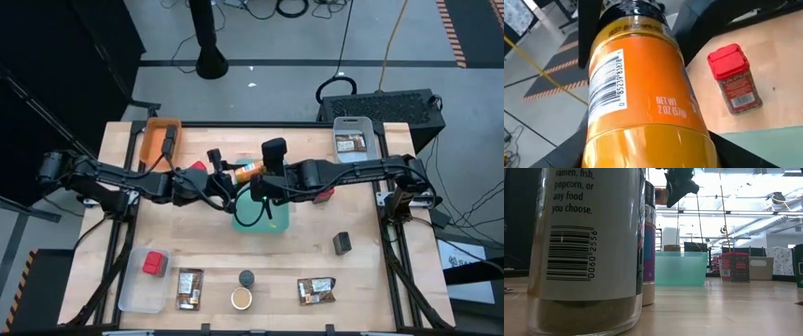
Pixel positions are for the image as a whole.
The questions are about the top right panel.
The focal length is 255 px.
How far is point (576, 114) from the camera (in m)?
2.296
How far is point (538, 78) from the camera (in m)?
3.460
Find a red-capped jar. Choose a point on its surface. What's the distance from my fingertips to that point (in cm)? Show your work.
Where the fingertips would meet: pixel (646, 140), depth ≈ 11.0 cm
Red-capped jar: pixel (733, 77), depth ≈ 34.2 cm
Forward = object depth − fingertip depth = 34.2 − 11.0 = 23.2 cm
Right of the fingertips ≈ 13.9 cm
Down from the fingertips ≈ -4.4 cm
Distance = √(forward² + right² + down²) = √(23.2² + 13.9² + (-4.4)²) = 27.4 cm
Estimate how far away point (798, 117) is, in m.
0.329
